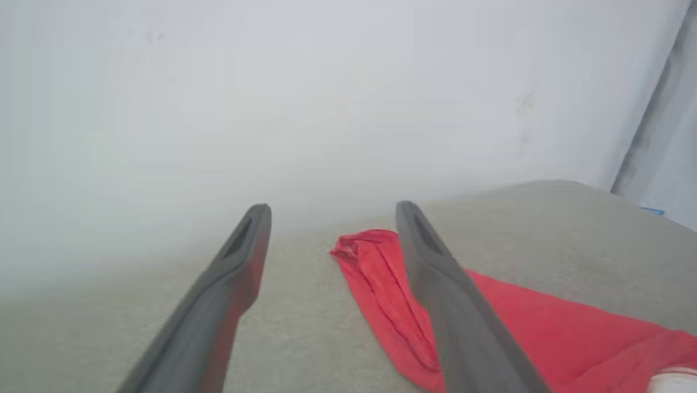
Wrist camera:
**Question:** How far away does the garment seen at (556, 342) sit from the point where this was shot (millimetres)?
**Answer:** The garment seen at (556, 342) sits about 266mm away.

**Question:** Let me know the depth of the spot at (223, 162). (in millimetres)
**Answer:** It's about 515mm away.

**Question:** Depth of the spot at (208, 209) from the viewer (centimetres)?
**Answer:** Estimated at 53.9cm.

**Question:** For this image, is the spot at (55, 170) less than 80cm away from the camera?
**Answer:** yes

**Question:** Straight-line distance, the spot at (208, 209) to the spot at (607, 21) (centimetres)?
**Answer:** Around 97.8cm, point to point.

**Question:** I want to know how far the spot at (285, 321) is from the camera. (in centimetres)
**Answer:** Maybe 30.0cm.

